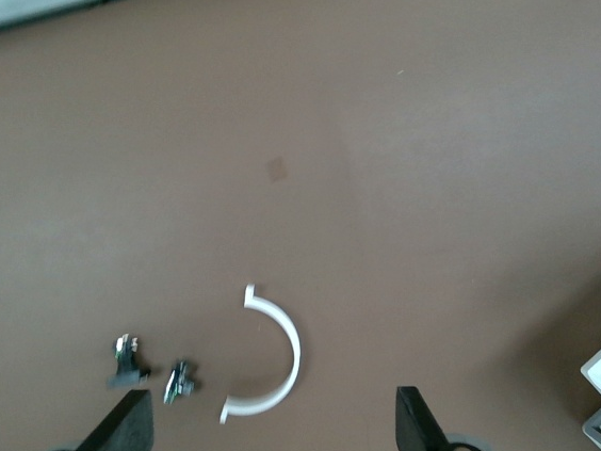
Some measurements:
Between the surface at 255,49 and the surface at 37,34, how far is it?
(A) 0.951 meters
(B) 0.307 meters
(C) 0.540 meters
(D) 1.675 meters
B
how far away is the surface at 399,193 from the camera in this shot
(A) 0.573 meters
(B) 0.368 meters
A
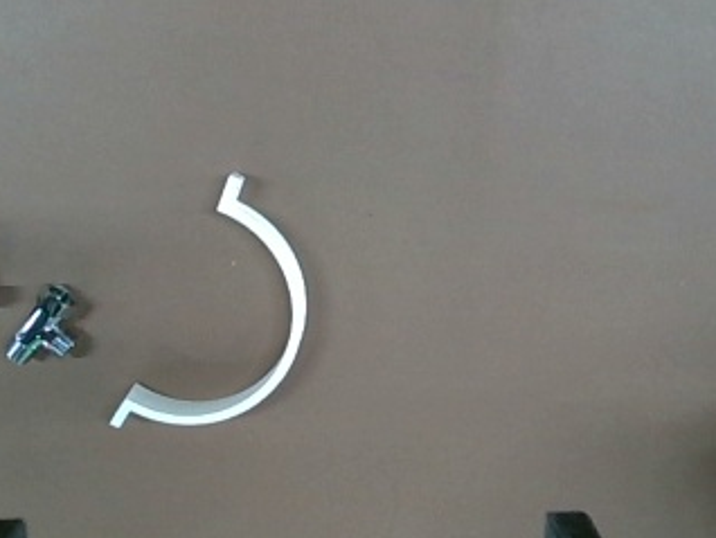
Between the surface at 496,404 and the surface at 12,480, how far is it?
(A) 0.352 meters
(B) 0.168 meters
A
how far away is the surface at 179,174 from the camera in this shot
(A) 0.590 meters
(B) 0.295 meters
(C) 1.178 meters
A
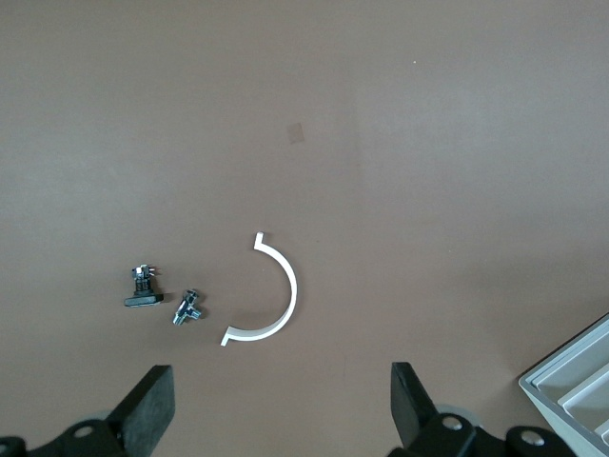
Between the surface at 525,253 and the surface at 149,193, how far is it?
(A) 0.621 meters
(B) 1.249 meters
A
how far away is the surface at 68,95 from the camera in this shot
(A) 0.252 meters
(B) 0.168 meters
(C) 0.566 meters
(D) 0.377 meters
C
